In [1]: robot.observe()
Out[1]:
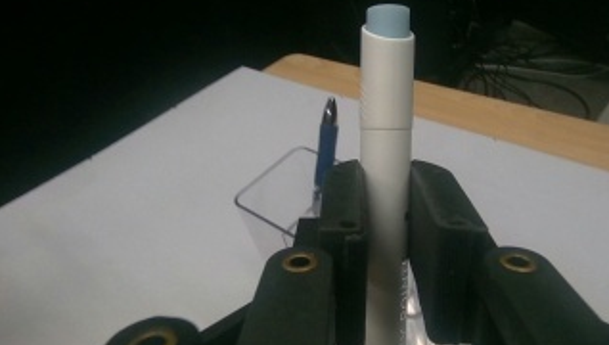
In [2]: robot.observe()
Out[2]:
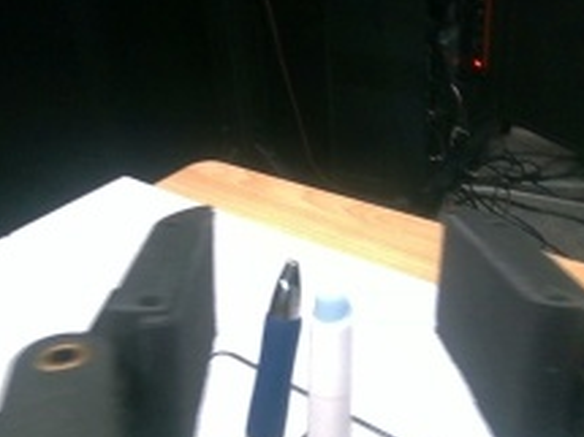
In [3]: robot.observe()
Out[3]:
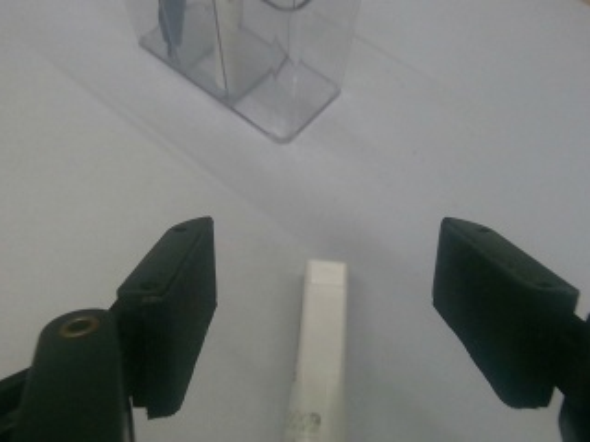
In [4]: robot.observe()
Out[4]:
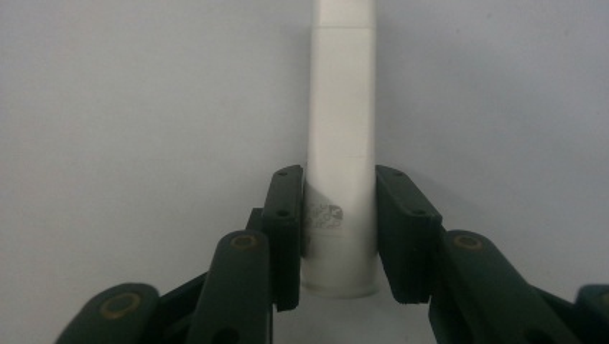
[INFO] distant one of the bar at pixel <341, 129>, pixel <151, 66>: pixel <151, 66>
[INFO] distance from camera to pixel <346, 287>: 7.8 centimetres
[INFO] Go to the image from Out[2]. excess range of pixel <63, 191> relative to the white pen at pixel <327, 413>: 101.9 centimetres
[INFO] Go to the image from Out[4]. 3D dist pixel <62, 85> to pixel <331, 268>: 11.6 centimetres
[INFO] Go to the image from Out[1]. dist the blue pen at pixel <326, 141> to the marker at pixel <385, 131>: 16.8 centimetres
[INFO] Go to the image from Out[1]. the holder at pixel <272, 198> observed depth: 27.1 centimetres
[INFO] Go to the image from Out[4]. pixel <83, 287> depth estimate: 11.4 centimetres
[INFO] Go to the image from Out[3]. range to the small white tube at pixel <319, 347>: 16.2 centimetres
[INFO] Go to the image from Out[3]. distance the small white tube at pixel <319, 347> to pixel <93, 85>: 20.6 centimetres
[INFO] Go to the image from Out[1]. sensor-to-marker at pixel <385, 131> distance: 8.5 centimetres
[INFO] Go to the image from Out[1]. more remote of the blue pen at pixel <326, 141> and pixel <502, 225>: pixel <502, 225>
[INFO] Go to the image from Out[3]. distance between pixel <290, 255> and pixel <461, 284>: 12.0 centimetres
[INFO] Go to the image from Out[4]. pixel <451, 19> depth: 11.1 centimetres
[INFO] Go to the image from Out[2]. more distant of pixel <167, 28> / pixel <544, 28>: pixel <544, 28>
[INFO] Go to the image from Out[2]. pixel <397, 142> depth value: 165.7 centimetres
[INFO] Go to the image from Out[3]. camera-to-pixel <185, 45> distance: 21.9 centimetres
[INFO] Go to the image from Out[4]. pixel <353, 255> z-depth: 7.9 centimetres
